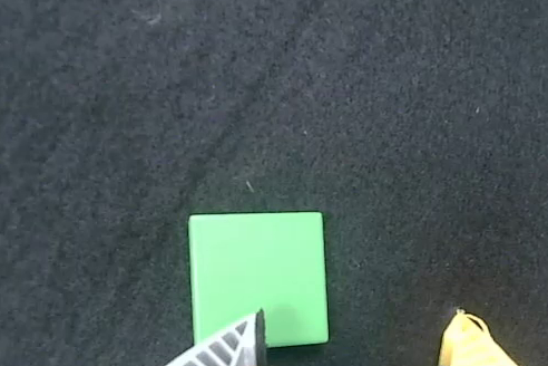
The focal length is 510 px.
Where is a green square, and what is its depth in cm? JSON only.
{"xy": [254, 260], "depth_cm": 12.8}
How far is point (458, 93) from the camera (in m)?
0.154
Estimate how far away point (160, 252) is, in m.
0.133
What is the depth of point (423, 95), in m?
0.151
